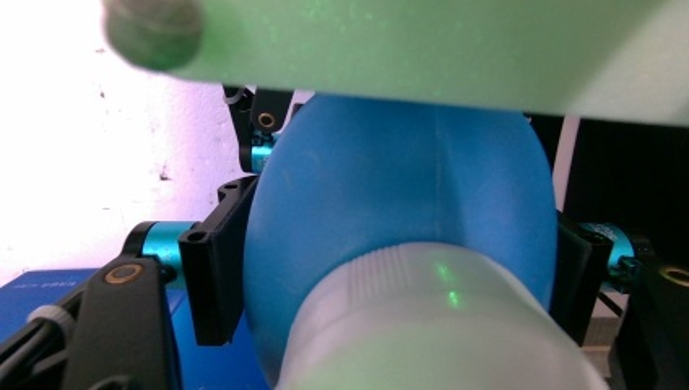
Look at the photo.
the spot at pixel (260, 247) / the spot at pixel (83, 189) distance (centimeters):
28.4
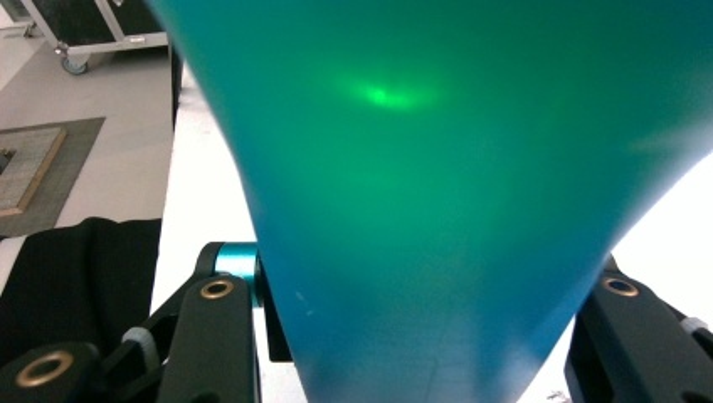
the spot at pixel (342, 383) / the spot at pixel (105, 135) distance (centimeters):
155.8
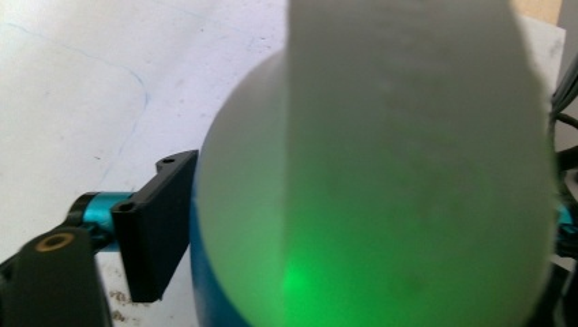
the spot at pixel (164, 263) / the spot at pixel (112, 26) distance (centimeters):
26.0
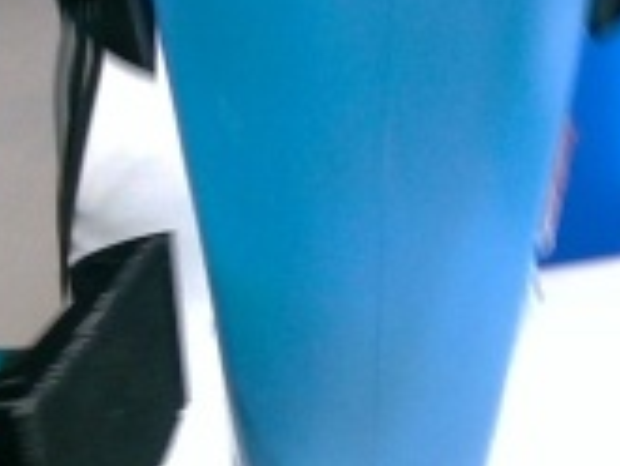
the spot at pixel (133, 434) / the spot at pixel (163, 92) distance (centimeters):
38.6
